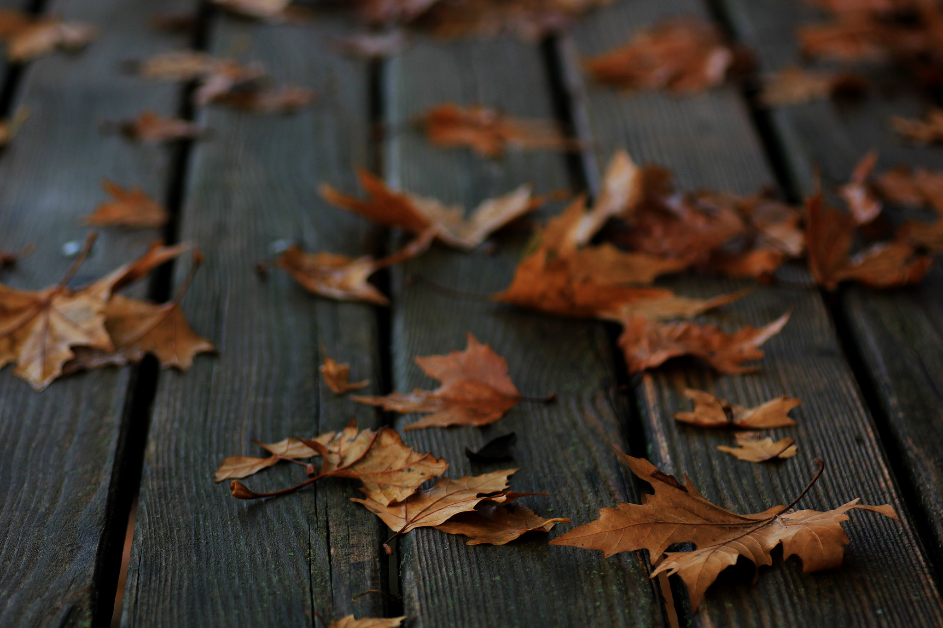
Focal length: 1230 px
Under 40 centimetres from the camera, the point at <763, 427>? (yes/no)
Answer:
no
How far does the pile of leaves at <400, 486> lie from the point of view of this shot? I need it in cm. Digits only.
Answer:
63.7
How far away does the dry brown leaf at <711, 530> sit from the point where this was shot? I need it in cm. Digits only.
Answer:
60.9
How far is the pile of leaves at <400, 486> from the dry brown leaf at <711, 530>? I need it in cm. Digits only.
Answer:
16.0
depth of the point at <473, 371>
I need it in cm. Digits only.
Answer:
70.5
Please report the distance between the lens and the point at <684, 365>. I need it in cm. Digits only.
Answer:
72.4
